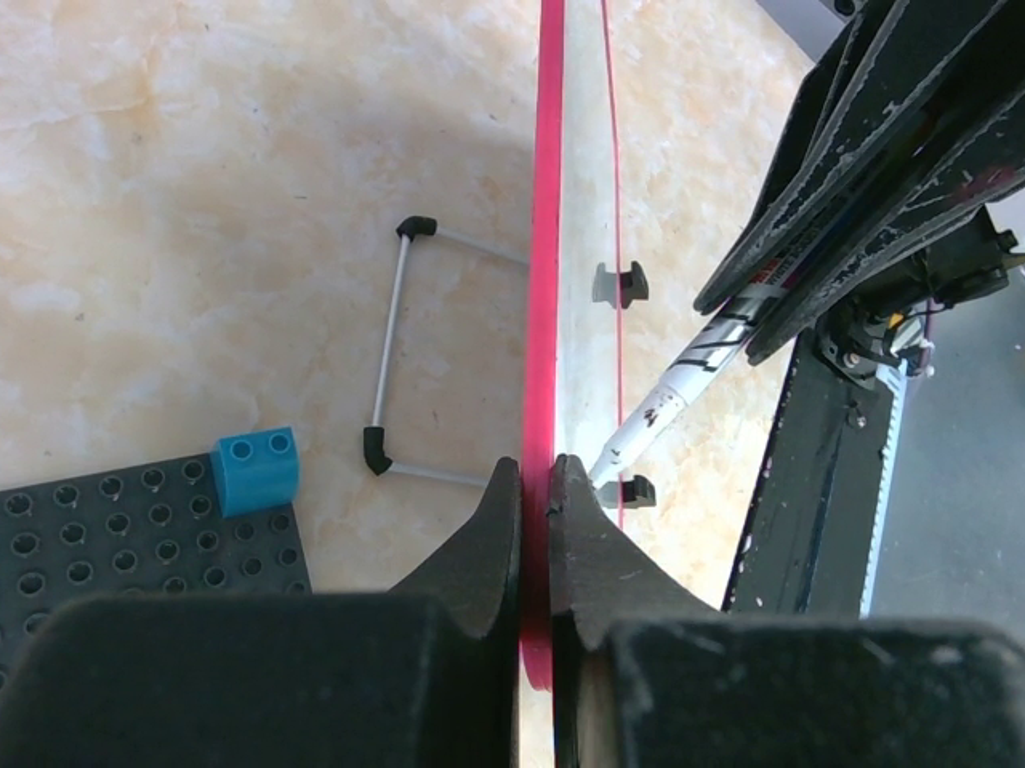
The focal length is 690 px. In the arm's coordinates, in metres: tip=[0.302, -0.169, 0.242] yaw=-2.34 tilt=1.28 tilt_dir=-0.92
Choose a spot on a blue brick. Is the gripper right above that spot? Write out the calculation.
Blue brick: pixel (253, 456)
Going straight down, the gripper lands at: (328, 573)
Offset right in the image ≈ -0.045 m
Offset up in the image ≈ 0.041 m
Image right, in the arm's axes = (cos(yaw), sin(yaw)) = (cos(-2.34), sin(-2.34)) = (-0.696, -0.718)
Image up, in the arm's axes = (-sin(yaw), cos(yaw)) = (0.718, -0.696)
Move = offset right × image right + offset up × image up = -0.045 × (-0.696, -0.718) + 0.041 × (0.718, -0.696) = (0.061, 0.004) m
Goal = tip + move = (0.302, -0.169) + (0.061, 0.004) = (0.363, -0.165) m
Length of the move = √(0.061² + 0.004²) = 0.061 m
Lined up (within 0.02 m)? 0.061 ≥ 0.02, so no
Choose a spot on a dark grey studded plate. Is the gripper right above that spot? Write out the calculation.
Dark grey studded plate: pixel (108, 532)
Going straight down, the gripper lands at: (328, 573)
Offset right in the image ≈ -0.095 m
Offset up in the image ≈ 0.009 m
Image right, in the arm's axes = (cos(yaw), sin(yaw)) = (cos(-2.34), sin(-2.34)) = (-0.696, -0.718)
Image up, in the arm's axes = (-sin(yaw), cos(yaw)) = (0.718, -0.696)
Move = offset right × image right + offset up × image up = -0.095 × (-0.696, -0.718) + 0.009 × (0.718, -0.696) = (0.073, 0.062) m
Goal = tip + move = (0.302, -0.169) + (0.073, 0.062) = (0.375, -0.107) m
Length of the move = √(0.073² + 0.062²) = 0.096 m
Lined up (within 0.02 m)? 0.096 ≥ 0.02, so no
